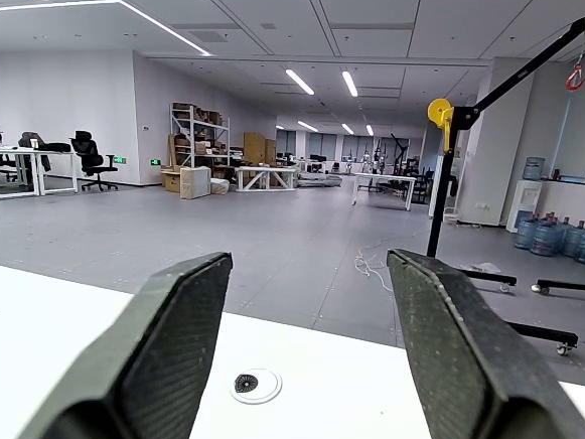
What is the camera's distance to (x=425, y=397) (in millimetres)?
70

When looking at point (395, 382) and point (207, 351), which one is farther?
point (395, 382)

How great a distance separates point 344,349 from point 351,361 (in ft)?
0.08

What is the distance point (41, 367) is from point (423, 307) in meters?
0.45

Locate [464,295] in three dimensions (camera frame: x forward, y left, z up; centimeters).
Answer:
(6.4, -3.7, -1.6)

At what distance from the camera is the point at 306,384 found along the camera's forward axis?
34.6cm

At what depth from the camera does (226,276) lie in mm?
97

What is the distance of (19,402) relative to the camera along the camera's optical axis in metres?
0.30

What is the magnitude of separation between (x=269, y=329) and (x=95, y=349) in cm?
42.1

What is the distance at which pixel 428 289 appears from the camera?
70 mm

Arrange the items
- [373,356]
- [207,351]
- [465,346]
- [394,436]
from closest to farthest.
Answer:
[465,346]
[207,351]
[394,436]
[373,356]

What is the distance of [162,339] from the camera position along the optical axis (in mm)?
61

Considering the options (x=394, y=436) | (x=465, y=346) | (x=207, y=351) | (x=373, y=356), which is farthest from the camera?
(x=373, y=356)

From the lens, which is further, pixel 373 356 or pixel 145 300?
pixel 373 356

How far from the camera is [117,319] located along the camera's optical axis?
0.06 m

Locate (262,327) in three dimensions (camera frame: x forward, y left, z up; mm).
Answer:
(453, 46, -164)

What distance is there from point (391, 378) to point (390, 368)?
0.059ft

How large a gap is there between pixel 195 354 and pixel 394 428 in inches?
12.17

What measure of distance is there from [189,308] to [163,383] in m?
0.02

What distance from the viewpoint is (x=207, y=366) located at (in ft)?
0.27

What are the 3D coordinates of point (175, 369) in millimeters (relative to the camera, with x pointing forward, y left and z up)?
(66, 26, -33)

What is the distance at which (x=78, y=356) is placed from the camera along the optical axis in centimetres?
5.4

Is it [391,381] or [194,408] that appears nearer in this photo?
[194,408]
